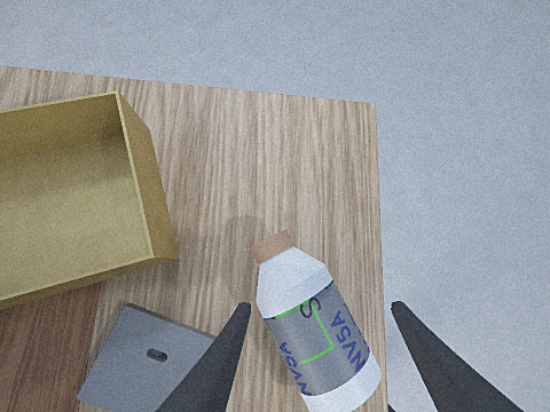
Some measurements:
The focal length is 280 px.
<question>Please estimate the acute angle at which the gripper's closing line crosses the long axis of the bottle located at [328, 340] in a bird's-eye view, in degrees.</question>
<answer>about 62 deg</answer>
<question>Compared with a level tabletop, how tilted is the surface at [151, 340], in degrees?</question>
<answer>about 0 deg</answer>
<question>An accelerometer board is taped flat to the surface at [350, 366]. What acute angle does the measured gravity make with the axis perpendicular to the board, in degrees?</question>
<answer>about 15 deg</answer>
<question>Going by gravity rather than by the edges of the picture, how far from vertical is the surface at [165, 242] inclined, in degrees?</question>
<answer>about 0 deg</answer>
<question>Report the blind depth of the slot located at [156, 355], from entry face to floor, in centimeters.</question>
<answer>about 0.8 centimetres</answer>
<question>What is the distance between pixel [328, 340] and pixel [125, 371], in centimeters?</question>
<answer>about 14.0 centimetres</answer>
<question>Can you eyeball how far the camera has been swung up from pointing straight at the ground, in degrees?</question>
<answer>about 12 deg</answer>
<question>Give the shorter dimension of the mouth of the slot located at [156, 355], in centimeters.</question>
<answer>about 0.6 centimetres</answer>
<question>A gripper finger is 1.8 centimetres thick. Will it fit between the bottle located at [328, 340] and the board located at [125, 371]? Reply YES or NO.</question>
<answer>YES</answer>
